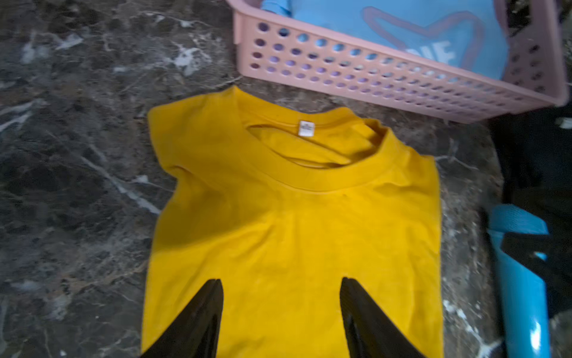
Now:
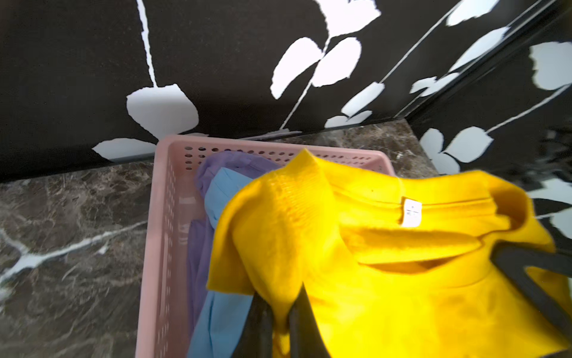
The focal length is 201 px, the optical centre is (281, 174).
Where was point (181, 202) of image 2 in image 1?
out of view
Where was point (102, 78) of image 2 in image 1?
out of view
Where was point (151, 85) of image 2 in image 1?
out of view
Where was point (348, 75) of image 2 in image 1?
out of view
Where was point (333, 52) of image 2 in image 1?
out of view
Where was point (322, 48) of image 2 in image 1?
out of view
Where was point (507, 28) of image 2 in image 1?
out of view
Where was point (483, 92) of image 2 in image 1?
out of view
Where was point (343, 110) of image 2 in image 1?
out of view
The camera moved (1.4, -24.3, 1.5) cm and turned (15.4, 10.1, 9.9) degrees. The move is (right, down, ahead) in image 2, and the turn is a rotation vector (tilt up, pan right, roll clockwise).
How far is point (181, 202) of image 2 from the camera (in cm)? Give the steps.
Match in image 1: out of view, so can't triangulate
Depth ≈ 26.6 cm
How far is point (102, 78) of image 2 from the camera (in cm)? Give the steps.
Match in image 1: out of view, so can't triangulate
Depth ≈ 18.0 cm
